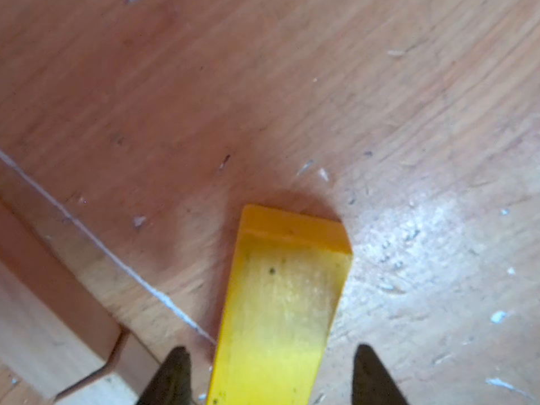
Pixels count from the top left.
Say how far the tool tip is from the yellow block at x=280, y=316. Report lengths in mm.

That's about 11 mm.

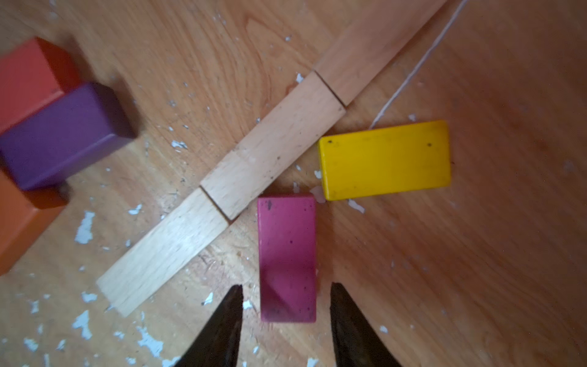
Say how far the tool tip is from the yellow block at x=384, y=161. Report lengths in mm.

That's about 75 mm.

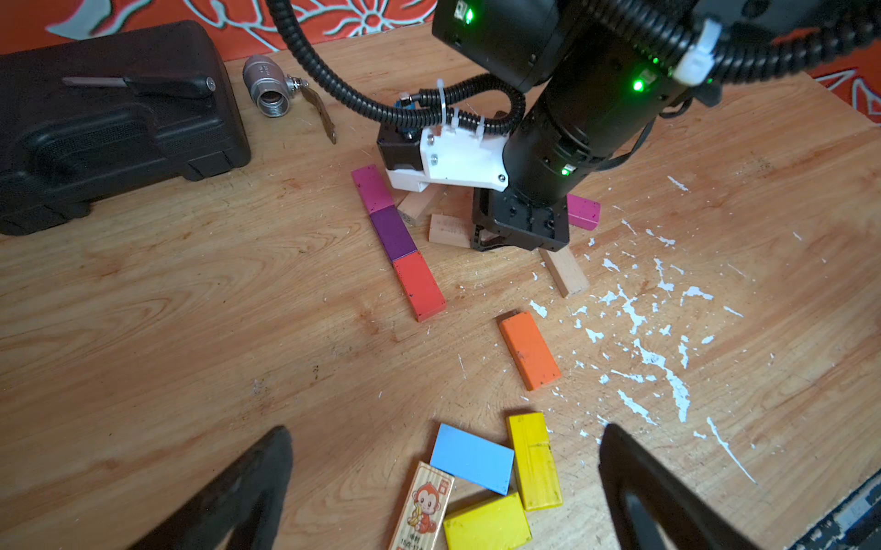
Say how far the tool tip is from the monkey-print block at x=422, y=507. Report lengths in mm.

That's about 169 mm.

